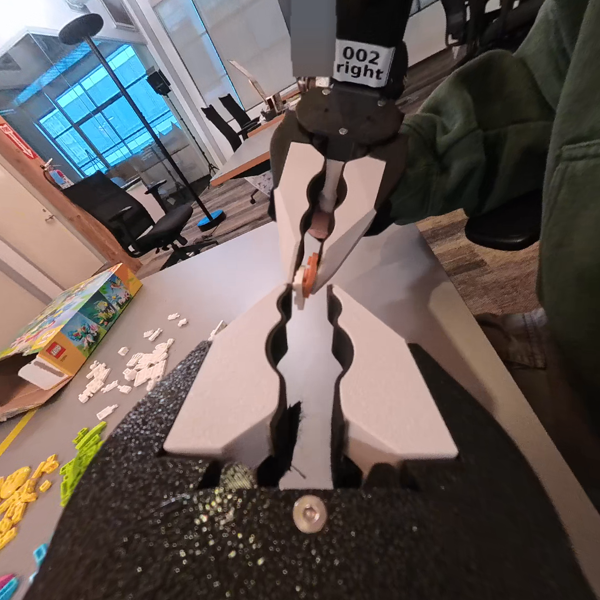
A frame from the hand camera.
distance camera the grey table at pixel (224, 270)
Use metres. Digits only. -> 0.511
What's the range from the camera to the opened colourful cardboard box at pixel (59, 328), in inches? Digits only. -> 18.4
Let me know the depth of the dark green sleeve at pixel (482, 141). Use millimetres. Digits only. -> 269
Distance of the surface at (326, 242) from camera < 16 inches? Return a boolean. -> true
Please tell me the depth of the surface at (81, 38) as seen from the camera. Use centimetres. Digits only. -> 267.1
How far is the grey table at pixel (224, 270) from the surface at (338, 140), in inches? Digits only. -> 14.0
